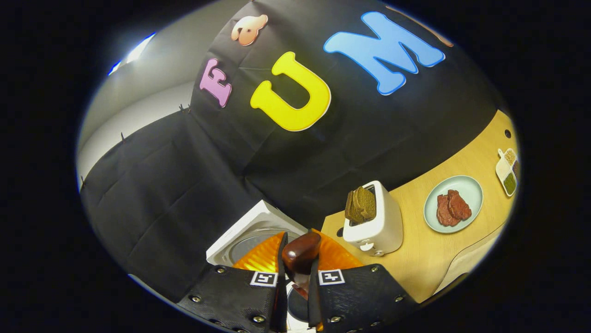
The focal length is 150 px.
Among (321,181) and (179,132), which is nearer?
(321,181)

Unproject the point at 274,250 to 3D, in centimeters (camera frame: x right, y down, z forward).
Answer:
(-1.8, 7.4, 10.2)

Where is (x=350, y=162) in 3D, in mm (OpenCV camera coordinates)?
(212, -32, 554)

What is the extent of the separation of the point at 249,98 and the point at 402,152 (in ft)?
2.239

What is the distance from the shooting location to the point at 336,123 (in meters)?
0.490

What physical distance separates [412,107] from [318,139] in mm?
382

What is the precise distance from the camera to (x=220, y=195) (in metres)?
0.784

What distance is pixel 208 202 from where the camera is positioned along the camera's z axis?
0.731 meters

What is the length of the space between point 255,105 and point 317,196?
59.0 centimetres

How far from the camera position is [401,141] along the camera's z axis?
1.340ft

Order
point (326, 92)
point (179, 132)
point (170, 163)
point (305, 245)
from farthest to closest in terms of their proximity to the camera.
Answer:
point (179, 132) > point (170, 163) > point (326, 92) > point (305, 245)

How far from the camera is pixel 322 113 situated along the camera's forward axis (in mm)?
490

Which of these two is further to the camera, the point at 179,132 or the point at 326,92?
the point at 179,132

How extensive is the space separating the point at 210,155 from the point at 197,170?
0.482 ft

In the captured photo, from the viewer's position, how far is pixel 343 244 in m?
0.525

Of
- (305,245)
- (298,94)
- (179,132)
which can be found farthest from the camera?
(179,132)

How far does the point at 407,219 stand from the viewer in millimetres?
368

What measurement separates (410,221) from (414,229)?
4.2 centimetres

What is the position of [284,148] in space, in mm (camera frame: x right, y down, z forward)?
(-57, -106, 662)

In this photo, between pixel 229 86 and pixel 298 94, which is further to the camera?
pixel 229 86

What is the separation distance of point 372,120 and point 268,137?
17.76 inches

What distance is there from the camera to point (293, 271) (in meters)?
0.083

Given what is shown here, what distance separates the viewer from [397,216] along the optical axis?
361mm
